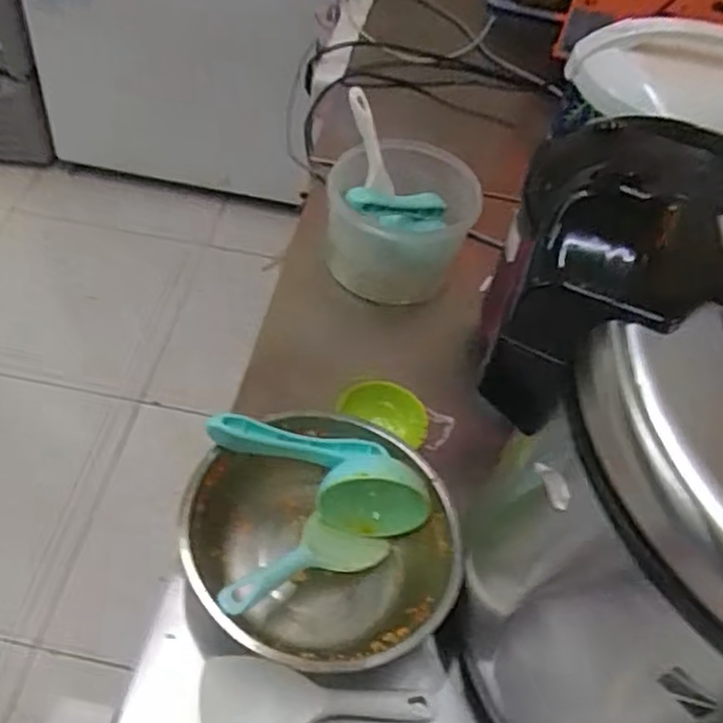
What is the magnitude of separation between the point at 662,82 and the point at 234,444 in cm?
65.5

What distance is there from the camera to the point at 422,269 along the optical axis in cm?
84.9

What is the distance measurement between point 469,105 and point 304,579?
93.1 centimetres

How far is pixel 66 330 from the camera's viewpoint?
6.363 ft

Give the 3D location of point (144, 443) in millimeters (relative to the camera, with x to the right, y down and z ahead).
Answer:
(-536, 202, 1717)

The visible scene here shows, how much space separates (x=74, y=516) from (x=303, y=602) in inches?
46.98

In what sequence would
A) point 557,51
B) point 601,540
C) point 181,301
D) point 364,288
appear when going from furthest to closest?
point 181,301 > point 557,51 > point 364,288 > point 601,540

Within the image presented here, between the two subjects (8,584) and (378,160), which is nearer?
(378,160)

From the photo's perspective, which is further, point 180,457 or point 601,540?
point 180,457

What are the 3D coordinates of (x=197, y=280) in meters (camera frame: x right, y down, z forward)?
(-0.484, -0.236, 2.076)

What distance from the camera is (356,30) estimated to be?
54.06 inches

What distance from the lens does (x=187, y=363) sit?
74.98 inches

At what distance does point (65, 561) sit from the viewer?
4.984 ft

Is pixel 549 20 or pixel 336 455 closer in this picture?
pixel 336 455

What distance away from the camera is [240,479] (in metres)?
0.678

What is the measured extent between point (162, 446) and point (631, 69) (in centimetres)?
128.7

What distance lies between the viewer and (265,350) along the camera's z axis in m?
1.163

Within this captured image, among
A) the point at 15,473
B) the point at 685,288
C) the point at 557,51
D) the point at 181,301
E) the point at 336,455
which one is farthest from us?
the point at 181,301

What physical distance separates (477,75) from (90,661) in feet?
4.218

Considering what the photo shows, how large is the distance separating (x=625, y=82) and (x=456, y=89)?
0.445 meters

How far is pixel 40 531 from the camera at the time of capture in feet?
5.253

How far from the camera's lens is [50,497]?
1.655 meters

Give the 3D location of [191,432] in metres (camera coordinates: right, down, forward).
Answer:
(-0.419, 0.174, 1.723)
